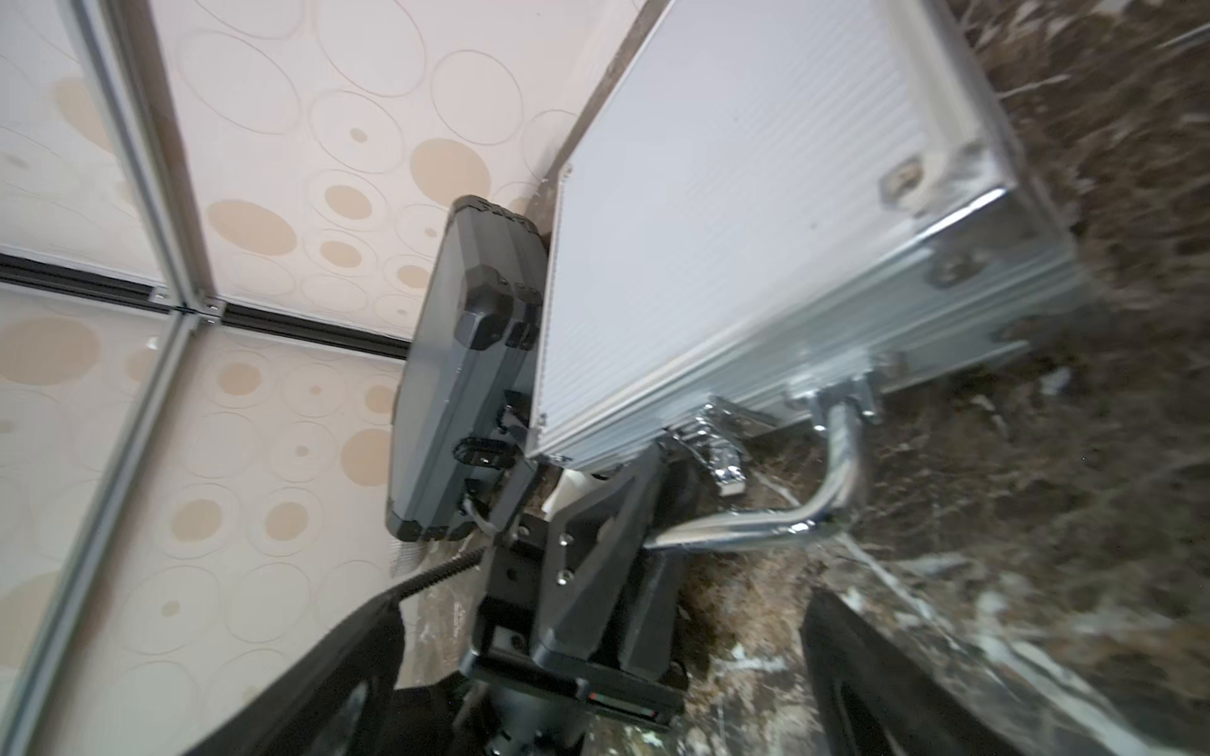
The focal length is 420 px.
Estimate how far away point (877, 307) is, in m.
0.107
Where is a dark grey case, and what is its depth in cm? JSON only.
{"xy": [446, 366], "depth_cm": 36.5}
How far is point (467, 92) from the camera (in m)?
0.491
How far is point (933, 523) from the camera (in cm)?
14.2
